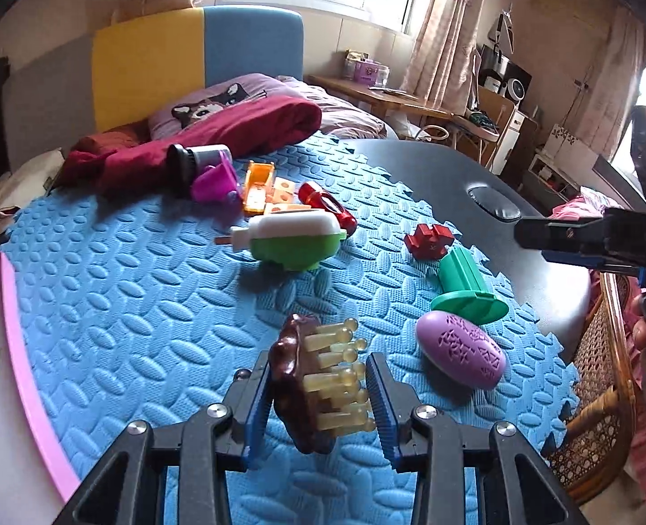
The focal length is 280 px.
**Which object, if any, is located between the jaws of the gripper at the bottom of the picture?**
A brown brush with pale bristles

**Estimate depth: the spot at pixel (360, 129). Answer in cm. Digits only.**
58.8

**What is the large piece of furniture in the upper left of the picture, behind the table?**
A bed

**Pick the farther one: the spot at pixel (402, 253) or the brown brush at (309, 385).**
spot at pixel (402, 253)

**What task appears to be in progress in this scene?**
Picking up small objects from a mat

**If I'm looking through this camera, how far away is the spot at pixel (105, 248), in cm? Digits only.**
20.1

